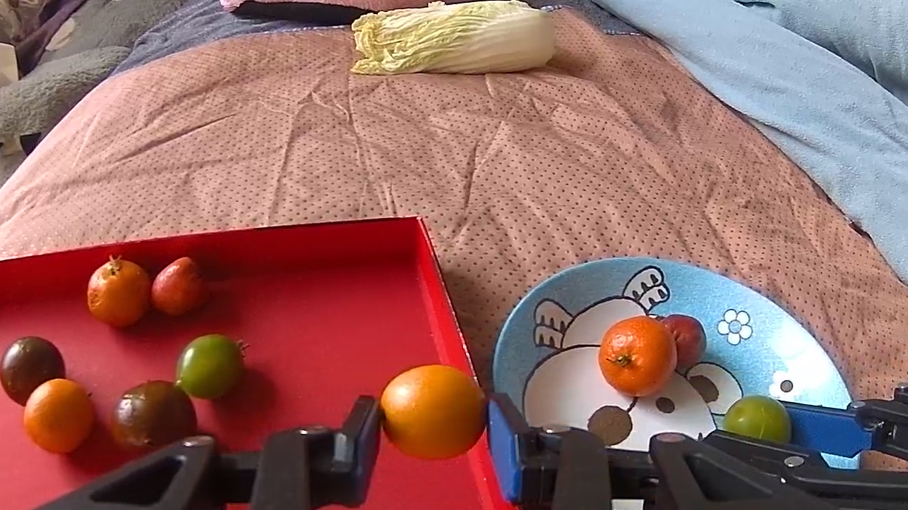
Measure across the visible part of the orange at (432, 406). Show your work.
Physical size ≈ 2.8 cm
Edges: (432, 365), (432, 458)
Apparent size = 458 - 365 = 93 px
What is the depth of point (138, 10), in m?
1.001
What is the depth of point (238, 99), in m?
0.454
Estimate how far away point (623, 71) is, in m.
0.504
